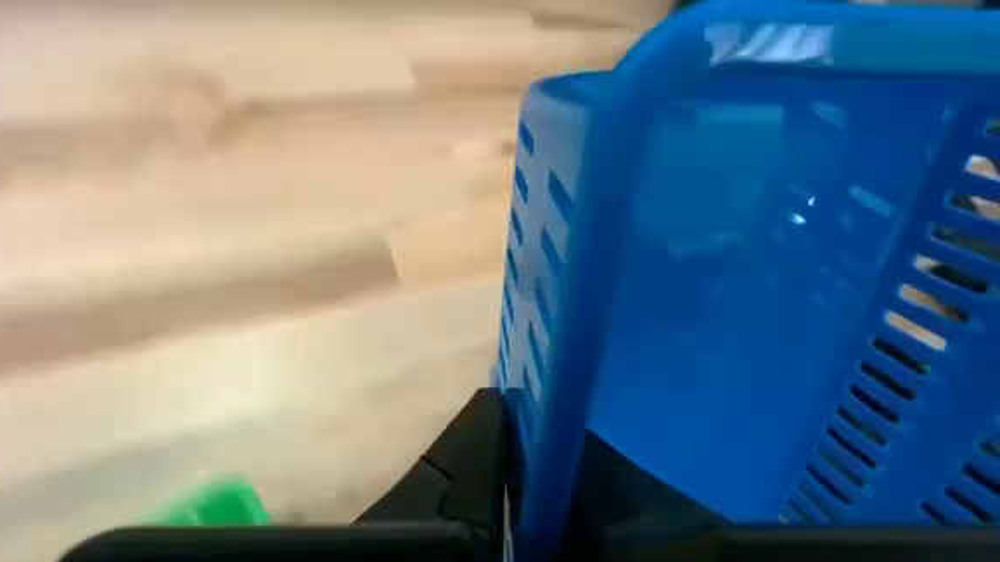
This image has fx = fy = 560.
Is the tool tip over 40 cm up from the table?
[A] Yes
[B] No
[B]
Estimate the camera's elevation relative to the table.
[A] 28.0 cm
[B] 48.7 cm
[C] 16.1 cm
[A]
